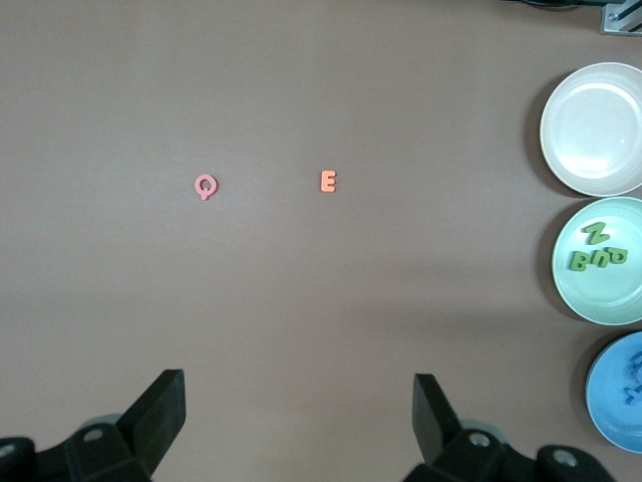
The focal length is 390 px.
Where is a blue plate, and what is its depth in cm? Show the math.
Pixel: (614, 386)
Edges: (613, 342), (613, 444)
Size in the image = 444 - 342 = 102 px
Actual size ~ 15.6 cm
Depth = focal length * actual size / size in the image = 390 * 15.6 / 102 = 59.6 cm
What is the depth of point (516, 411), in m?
0.63
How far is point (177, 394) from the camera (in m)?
0.14
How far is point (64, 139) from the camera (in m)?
0.60
